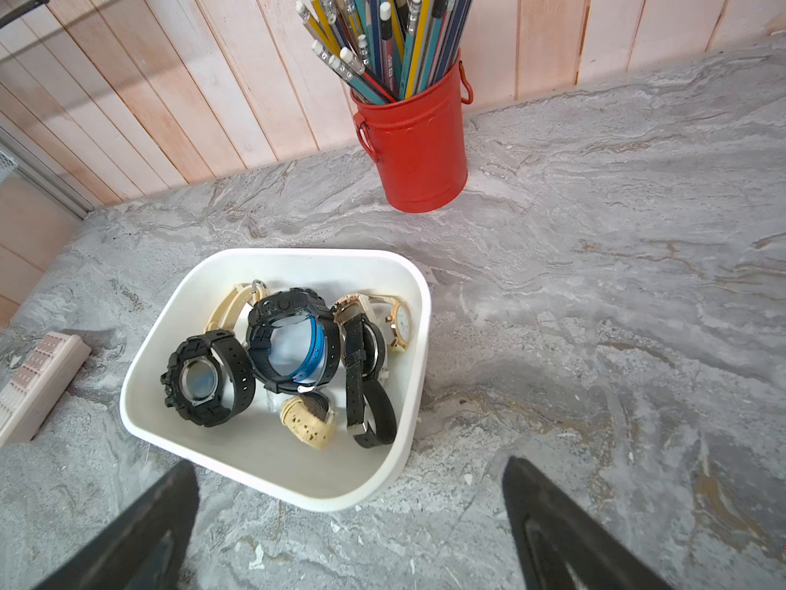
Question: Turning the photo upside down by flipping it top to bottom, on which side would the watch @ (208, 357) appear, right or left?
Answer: Left.

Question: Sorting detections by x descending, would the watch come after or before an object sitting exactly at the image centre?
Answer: After.

